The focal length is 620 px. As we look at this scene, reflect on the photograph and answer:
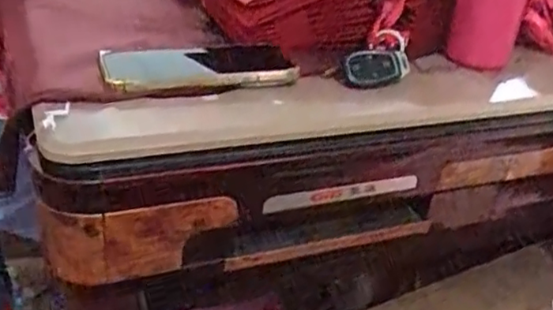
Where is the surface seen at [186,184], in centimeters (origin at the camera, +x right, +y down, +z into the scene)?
(-6.7, 2.2, 45.7)

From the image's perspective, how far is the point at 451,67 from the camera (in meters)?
0.613

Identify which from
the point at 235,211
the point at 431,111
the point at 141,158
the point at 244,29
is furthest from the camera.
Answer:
the point at 244,29

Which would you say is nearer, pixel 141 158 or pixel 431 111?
pixel 141 158

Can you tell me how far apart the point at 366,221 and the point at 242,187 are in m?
0.136

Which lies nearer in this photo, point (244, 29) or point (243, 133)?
point (243, 133)

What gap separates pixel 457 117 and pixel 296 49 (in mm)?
188

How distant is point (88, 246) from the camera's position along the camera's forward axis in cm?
46.8

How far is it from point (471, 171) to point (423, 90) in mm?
88

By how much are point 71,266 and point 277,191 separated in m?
0.172

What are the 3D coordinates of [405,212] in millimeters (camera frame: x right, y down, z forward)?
(119, 53, 563)

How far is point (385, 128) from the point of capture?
520 millimetres

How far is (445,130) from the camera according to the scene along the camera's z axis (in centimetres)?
53.5

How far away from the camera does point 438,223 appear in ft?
1.931

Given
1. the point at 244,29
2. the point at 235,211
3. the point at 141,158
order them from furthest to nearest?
the point at 244,29 > the point at 235,211 > the point at 141,158

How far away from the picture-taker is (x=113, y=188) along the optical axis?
43.8cm

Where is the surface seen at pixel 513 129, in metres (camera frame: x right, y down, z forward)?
(0.220, -0.023, 0.568)

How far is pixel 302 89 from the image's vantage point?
53.4 centimetres

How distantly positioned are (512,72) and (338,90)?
0.656ft

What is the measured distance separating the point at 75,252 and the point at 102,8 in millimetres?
418

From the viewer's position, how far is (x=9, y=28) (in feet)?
2.696

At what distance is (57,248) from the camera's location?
0.473m

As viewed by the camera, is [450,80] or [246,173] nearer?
[246,173]
